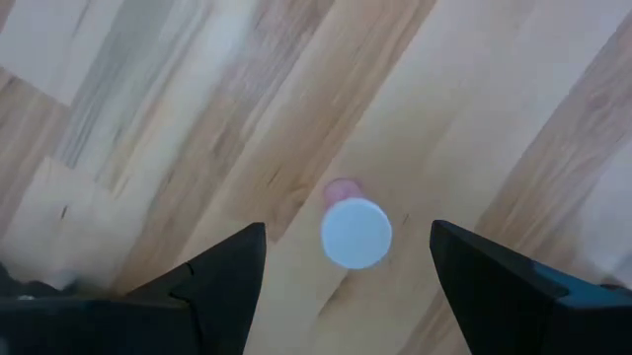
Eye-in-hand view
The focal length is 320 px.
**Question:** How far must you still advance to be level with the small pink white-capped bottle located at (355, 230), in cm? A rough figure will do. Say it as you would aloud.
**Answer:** One centimetre.

